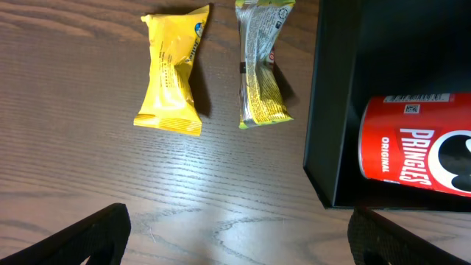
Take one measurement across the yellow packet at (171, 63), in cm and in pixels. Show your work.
True span ≈ 10.2 cm
Opposite edges: (167, 130), (175, 15)
Span in pixels = √((175 - 167)² + (130 - 15)²) = 115 px
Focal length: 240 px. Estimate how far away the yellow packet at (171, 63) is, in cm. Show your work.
Depth = focal length · true span / span in pixels = 240 · 10.2 / 115 = 21.3 cm
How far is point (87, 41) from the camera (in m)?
0.238
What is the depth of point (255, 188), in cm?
27.3
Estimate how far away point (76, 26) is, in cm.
23.5
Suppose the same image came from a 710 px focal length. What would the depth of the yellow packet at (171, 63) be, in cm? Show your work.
Depth = focal length · true span / span in pixels = 710 · 10.2 / 115 = 63.0 cm
